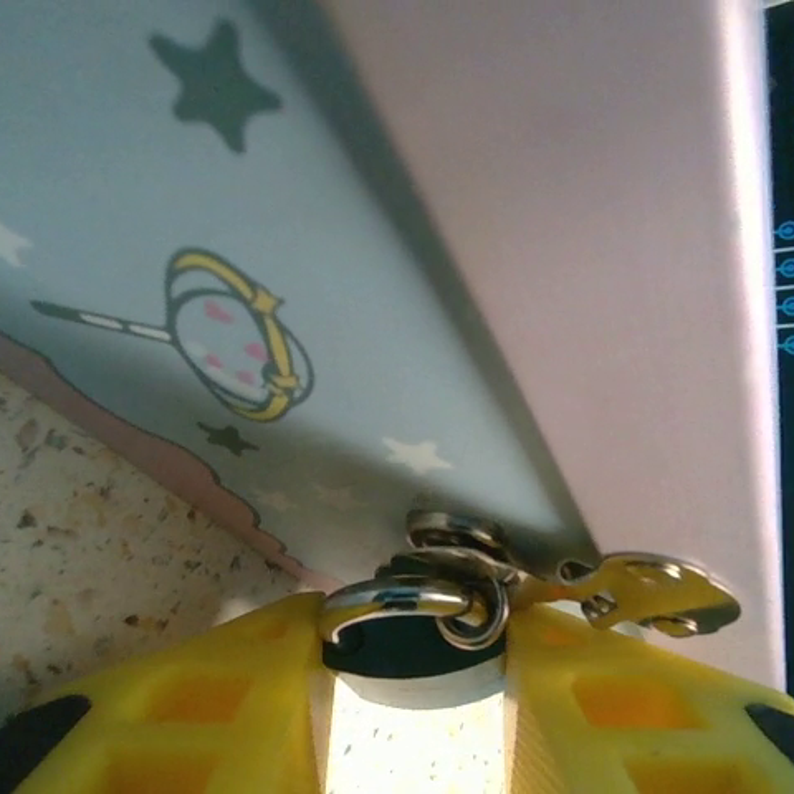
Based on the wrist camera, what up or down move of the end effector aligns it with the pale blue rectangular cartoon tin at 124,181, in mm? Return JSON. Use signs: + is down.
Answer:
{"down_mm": -65}
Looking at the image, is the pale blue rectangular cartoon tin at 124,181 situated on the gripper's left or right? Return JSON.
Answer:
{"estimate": "left"}
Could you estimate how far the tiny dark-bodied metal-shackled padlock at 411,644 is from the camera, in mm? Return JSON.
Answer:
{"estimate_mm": 83}
